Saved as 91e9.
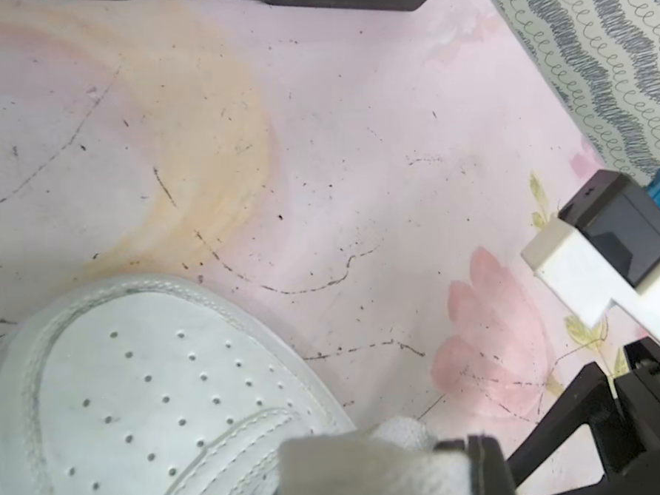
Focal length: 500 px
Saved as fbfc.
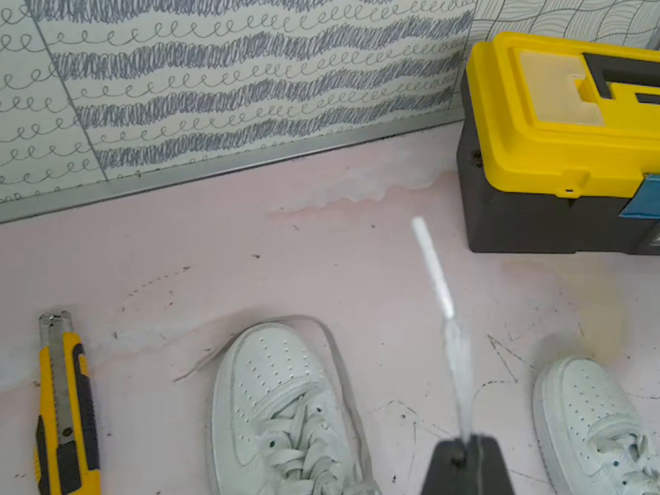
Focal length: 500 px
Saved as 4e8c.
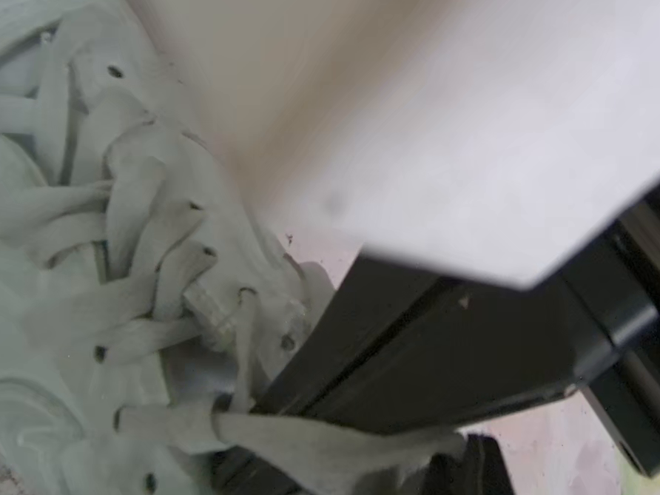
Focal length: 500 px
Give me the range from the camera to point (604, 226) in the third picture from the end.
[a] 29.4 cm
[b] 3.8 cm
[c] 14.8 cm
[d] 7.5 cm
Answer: [c] 14.8 cm
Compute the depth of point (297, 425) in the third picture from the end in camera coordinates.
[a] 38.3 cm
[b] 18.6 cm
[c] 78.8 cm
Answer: [b] 18.6 cm
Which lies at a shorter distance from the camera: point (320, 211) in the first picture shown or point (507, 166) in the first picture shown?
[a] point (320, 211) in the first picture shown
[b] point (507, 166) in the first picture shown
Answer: [a] point (320, 211) in the first picture shown
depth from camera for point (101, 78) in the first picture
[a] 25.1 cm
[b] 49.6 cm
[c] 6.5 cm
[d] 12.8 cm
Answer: [a] 25.1 cm
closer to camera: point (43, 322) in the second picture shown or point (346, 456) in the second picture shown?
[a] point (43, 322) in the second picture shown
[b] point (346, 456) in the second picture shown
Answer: [b] point (346, 456) in the second picture shown
